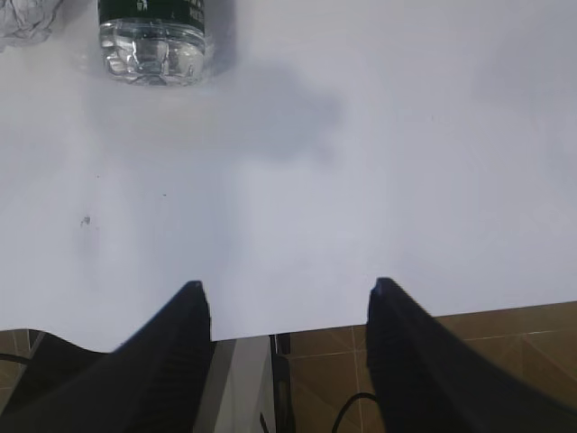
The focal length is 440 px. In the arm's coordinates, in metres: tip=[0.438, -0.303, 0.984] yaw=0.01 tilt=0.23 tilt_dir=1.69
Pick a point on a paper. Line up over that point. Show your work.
Paper: at (22, 18)
Going straight down, the gripper lands at: (288, 183)
Offset right in the picture ≈ -0.157 m
Offset up in the picture ≈ 0.102 m
Picture right, in the arm's axes = (cos(yaw), sin(yaw)) = (cos(0.01), sin(0.01)) = (1.000, 0.010)
Picture up, in the arm's axes = (-sin(yaw), cos(yaw)) = (-0.010, 1.000)
Move = offset right × picture right + offset up × picture up = -0.157 × (1.000, 0.010) + 0.102 × (-0.010, 1.000) = (-0.158, 0.100) m
New position = tip + move = (0.438, -0.303) + (-0.158, 0.100) = (0.280, -0.203) m
Distance to move = √((-0.158)² + 0.100²) = 0.187 m
Lined up before moving (within 0.02 m)? 0.187 ≥ 0.02, so no
